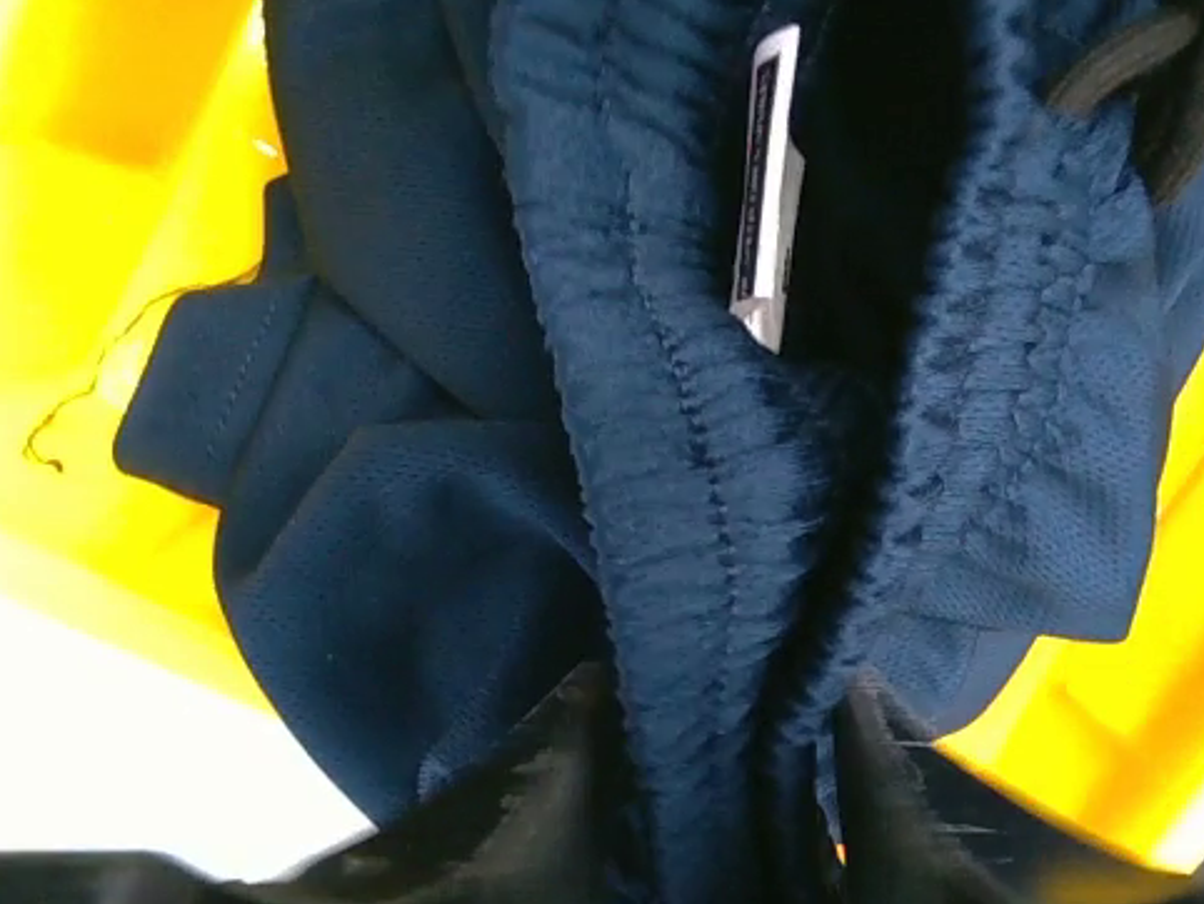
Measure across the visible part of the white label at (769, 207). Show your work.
Actual size ≈ 3.5 cm
Edges: (757, 337), (786, 28)
Apparent size = √((786 - 757)² + (337 - 28)²) = 310 px
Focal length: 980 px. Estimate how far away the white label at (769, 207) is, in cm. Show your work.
Distance from the camera = focal length · actual size / apparent size = 980 · 3.5 / 310 = 11.1 cm
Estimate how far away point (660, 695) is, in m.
0.117
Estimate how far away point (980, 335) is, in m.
0.123
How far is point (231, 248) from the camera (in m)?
0.185
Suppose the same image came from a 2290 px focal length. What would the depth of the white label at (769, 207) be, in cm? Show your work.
Distance from the camera = focal length · actual size / apparent size = 2290 · 3.5 / 310 = 25.9 cm
